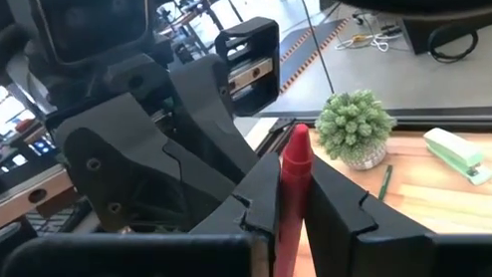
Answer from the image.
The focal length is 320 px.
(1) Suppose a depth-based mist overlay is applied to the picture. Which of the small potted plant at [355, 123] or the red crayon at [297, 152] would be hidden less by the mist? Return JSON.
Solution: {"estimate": "the red crayon"}
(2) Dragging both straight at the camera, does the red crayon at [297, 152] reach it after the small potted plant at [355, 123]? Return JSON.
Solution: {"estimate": "no"}
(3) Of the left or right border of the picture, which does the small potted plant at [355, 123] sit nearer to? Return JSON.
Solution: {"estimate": "right"}
